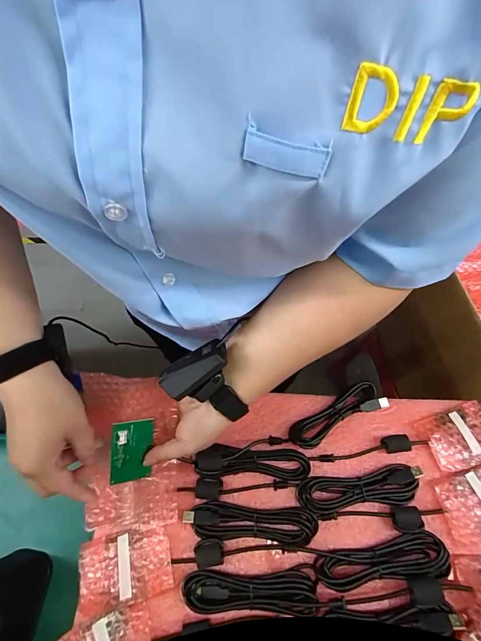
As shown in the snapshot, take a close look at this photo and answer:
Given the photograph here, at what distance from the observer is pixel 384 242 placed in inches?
9.75

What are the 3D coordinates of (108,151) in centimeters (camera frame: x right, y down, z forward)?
(-5.9, -7.6, 14.6)

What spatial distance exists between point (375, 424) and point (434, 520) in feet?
0.406

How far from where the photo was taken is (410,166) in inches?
5.52

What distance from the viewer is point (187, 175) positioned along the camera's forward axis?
0.148m

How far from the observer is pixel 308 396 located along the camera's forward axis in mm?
478

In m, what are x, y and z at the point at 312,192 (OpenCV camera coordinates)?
(0.033, -0.059, 0.148)

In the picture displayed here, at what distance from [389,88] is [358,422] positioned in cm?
41.5

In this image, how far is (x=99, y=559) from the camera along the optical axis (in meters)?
0.370

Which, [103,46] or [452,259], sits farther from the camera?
[452,259]

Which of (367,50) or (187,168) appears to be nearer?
(367,50)

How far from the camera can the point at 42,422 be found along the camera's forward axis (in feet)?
0.943

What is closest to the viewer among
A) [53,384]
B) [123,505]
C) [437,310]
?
[53,384]

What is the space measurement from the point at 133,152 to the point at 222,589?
0.438 meters

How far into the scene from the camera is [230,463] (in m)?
0.417

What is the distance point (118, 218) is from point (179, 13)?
9.0 cm

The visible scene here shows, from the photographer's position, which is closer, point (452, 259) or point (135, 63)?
point (135, 63)

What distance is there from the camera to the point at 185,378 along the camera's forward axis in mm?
319

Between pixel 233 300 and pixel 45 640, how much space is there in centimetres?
45.9

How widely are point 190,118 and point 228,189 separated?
0.032 metres

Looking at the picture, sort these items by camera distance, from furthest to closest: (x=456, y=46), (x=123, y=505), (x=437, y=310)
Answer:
(x=437, y=310) → (x=123, y=505) → (x=456, y=46)

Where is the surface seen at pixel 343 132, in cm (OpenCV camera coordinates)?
(4.2, -7.6, 13.1)

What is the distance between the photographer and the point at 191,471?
430 millimetres
